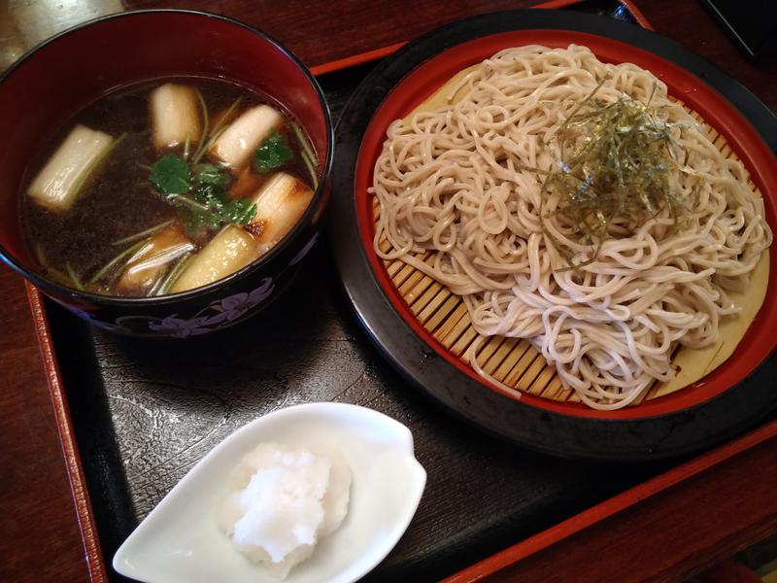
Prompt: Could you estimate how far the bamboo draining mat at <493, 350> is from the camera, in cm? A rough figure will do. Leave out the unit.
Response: 41

